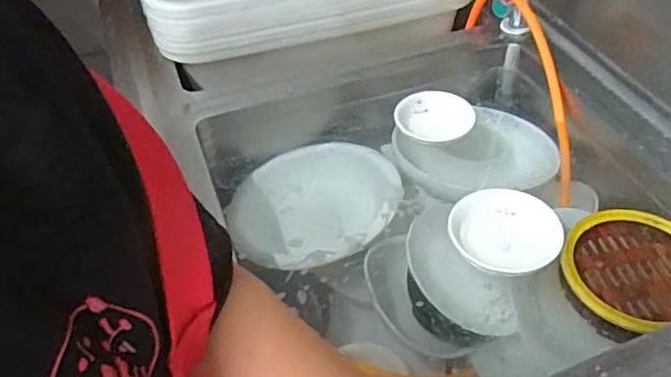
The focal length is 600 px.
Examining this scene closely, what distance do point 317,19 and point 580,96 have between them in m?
0.401

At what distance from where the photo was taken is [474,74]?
0.915 metres

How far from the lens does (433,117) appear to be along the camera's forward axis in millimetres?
866

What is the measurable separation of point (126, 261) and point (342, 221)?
475 mm

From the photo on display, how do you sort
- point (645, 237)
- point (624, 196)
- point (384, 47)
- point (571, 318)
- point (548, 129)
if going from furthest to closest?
point (384, 47) > point (548, 129) > point (624, 196) > point (645, 237) > point (571, 318)

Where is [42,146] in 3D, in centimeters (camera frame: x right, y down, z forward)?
(-10.5, -1.5, 22.9)

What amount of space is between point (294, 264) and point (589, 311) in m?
0.335

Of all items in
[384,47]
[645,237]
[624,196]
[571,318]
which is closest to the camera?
[571,318]

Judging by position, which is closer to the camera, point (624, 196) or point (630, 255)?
point (630, 255)

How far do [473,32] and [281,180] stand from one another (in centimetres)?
39.4

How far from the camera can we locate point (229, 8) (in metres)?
0.866

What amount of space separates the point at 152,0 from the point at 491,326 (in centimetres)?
62.9

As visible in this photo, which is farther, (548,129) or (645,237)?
(548,129)

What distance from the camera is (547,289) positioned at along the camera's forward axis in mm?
637

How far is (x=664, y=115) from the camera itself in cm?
74.4

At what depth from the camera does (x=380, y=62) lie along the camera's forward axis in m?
0.899

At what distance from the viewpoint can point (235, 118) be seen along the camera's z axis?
2.784 feet

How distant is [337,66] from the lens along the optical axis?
90.0 centimetres

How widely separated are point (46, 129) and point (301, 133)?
0.623 m

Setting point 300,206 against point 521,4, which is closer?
point 300,206

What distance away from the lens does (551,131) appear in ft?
2.778

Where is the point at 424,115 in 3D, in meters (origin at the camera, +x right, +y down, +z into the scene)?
(0.132, -0.106, 0.875)

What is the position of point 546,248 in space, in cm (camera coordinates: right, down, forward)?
(24.3, 6.9, 67.1)
